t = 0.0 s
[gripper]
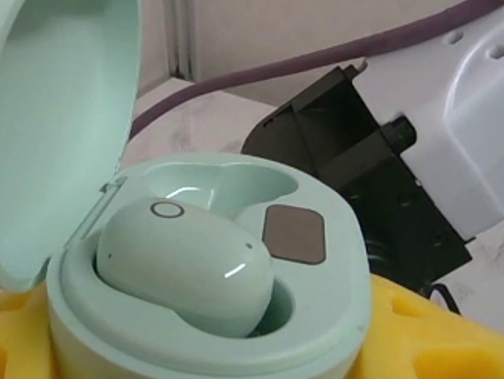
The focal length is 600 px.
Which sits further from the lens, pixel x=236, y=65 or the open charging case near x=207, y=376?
pixel x=236, y=65

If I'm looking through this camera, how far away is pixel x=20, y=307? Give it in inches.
2.9

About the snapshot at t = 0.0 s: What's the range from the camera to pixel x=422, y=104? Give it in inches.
7.6

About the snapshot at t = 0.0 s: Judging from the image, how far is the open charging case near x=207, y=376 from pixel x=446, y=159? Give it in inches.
5.9

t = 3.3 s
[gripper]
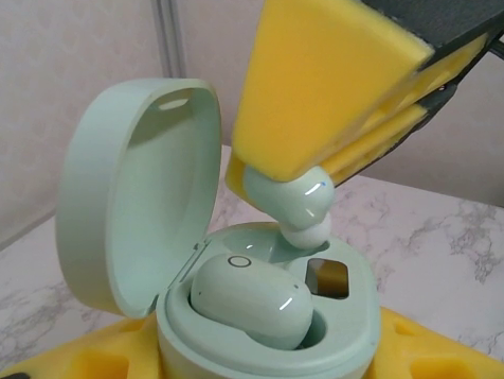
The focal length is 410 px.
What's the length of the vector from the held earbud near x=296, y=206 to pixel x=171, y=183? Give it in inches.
1.2

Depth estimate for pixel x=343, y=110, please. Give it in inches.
3.1

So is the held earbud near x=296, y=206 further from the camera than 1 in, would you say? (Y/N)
Y

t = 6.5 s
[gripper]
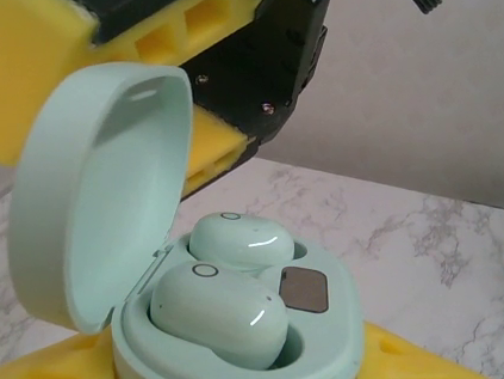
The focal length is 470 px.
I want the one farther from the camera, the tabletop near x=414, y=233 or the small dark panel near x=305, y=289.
tabletop

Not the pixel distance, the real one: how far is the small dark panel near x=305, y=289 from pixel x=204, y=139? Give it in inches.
3.4

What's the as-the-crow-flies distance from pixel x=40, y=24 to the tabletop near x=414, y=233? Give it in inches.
22.9

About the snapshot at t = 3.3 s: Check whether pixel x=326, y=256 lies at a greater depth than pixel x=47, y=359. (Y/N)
Y

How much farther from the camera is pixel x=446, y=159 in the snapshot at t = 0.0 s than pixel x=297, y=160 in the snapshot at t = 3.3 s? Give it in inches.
4.3

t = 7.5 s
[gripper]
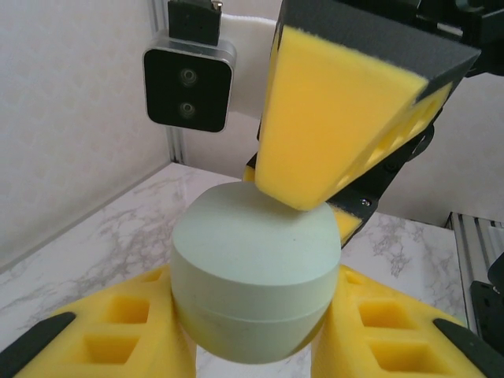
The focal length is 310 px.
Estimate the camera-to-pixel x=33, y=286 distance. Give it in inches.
19.3

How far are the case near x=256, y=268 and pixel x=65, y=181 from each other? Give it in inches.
27.0

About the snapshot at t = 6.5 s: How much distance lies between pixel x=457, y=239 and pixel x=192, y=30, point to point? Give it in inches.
22.5

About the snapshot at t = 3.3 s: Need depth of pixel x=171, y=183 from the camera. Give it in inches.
3.7

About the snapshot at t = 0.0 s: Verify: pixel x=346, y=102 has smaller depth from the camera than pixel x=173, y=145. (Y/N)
Y

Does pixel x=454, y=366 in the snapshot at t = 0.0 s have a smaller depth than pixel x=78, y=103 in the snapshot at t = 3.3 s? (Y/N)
Y

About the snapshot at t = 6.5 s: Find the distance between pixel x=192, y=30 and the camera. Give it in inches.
3.6

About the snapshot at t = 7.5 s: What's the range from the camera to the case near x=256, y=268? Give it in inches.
2.2

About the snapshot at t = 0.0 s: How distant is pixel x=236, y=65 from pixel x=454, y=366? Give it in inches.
34.4

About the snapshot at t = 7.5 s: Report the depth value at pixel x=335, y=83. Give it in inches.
2.5

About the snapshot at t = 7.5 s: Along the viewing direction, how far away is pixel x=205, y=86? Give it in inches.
5.8

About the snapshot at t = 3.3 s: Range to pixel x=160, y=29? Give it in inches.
31.9

